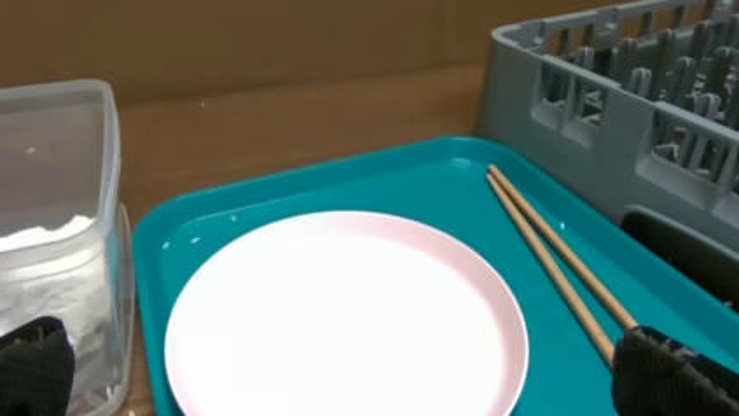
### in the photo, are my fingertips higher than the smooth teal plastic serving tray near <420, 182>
no

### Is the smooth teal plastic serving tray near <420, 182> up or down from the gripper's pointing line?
down

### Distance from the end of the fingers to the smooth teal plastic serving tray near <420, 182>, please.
36.0 cm

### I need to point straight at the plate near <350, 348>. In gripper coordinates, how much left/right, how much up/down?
right: 0.2 cm / down: 15.7 cm

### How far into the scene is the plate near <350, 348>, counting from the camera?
30.3 cm

